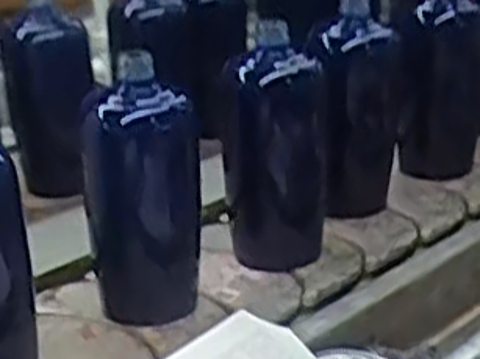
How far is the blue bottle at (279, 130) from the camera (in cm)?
83.1
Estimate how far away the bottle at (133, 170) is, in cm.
73.7
